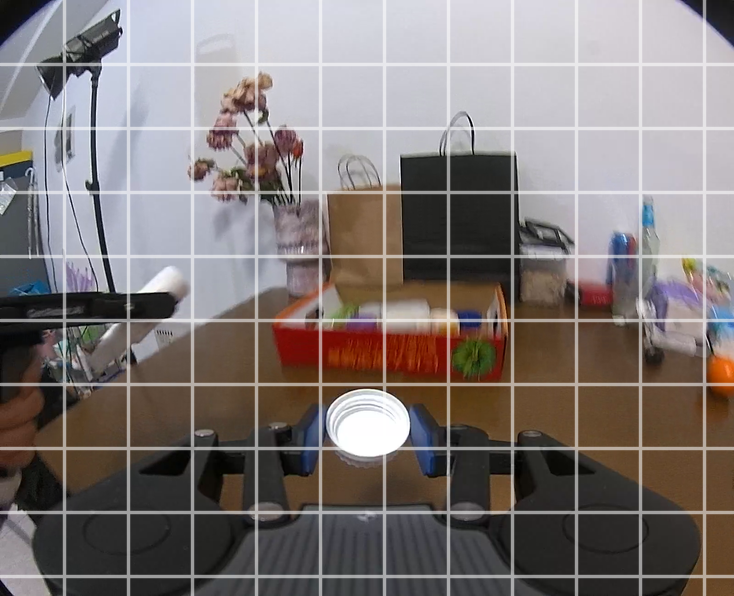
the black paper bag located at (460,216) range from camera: 664 mm
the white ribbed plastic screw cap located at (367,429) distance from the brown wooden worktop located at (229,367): 440 mm
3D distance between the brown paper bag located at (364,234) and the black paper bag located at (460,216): 240 mm
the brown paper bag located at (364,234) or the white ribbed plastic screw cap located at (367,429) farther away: the brown paper bag
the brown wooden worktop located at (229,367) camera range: 522 mm
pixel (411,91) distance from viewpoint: 672 mm
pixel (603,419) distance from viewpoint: 315 mm
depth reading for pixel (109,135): 1043 mm
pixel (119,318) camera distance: 158 mm
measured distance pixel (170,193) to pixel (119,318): 1177 mm
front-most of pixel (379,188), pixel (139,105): pixel (379,188)
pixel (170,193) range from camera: 1041 mm
